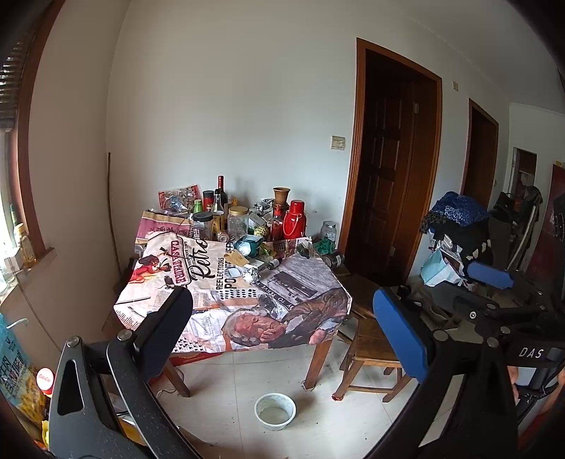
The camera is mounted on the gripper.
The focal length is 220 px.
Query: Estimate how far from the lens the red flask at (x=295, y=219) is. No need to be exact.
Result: 97 cm or so.
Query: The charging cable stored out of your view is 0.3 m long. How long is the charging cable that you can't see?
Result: The charging cable is 0.3 m long.
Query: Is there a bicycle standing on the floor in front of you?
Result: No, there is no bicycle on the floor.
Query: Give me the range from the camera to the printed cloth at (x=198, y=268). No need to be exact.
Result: The printed cloth at (x=198, y=268) sits about 76 cm away.
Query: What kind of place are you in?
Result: A room in a home
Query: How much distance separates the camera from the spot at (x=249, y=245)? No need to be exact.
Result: Depth: 80 cm.
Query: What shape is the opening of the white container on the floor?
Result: Its opening is round.
